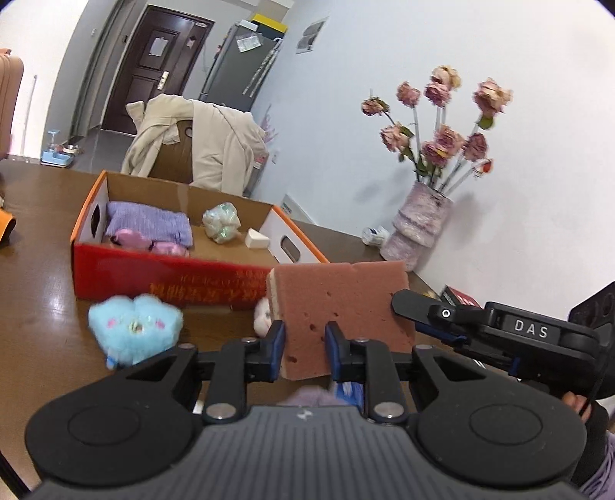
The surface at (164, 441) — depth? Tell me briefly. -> 44 mm or so.
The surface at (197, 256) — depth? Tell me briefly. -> 401 mm or so.
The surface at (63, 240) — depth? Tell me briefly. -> 280 mm or so.
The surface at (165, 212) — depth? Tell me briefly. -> 411 mm or so.
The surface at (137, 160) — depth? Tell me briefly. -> 869 mm or so.
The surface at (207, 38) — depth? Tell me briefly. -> 3176 mm or so.
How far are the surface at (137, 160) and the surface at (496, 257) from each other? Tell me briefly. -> ~1170 mm
